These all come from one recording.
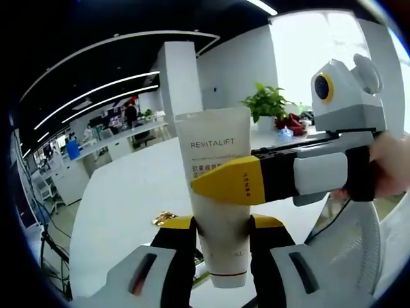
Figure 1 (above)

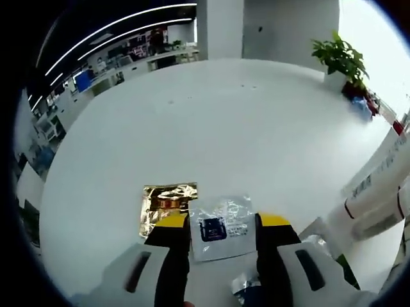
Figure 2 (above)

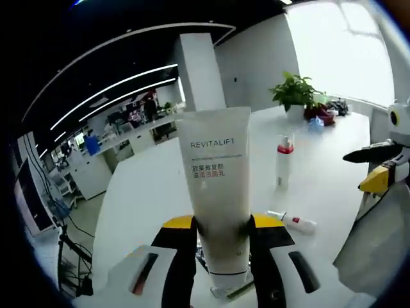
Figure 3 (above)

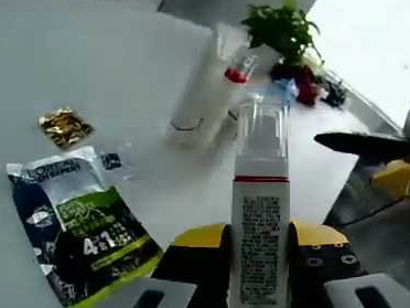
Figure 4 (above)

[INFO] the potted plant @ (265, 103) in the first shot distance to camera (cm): 85
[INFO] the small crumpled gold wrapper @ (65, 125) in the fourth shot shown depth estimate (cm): 28
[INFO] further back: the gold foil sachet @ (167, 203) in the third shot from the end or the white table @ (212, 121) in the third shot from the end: white table
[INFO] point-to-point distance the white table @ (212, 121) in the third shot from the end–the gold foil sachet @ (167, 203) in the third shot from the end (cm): 15
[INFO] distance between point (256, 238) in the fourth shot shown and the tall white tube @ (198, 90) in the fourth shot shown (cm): 23
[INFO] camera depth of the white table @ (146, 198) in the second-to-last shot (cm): 45
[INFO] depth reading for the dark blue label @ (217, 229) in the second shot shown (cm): 11
